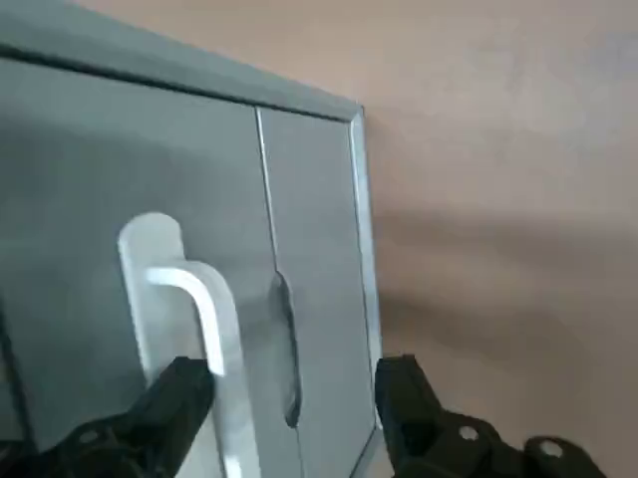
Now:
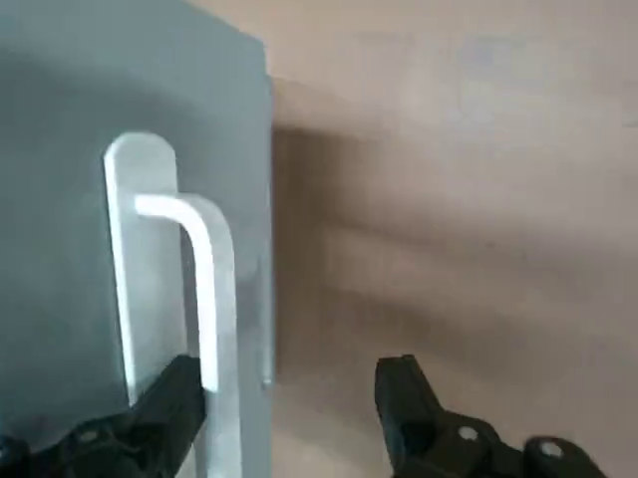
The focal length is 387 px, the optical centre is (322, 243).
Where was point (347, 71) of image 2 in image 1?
[452, 89]
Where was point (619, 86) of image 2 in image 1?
out of view
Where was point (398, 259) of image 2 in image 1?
[528, 283]
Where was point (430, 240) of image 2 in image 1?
[566, 260]
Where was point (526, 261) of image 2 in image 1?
out of view
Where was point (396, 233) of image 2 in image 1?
[524, 255]
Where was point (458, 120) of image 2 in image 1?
[590, 127]
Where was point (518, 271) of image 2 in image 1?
out of view
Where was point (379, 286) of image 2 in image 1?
[507, 314]
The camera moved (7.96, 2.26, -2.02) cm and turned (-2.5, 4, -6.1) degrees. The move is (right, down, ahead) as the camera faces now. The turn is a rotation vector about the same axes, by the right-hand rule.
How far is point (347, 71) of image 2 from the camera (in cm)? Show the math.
Match in image 1: (452, 89)
Lens distortion: small
Corrected for the turn = (452, 89) rotated by (2.5, -4, 6.1) degrees = (441, 86)
Shift in x = 441 − 347 = 94 px
Pixels from centre = 441 − 322 = 119 px
Depth = (focal length × move right − pixels from centre × move ahead) / shift = (387 × 7.96 − 119 × (-2.02)) / 94 = (3080.52 − (-240.38)) / 94 = 3320.9 / 94 = 35.3 cm
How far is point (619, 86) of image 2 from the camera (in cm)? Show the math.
Match in image 1: out of view, so can't triangulate
Estimated depth ≈ 27.7 cm
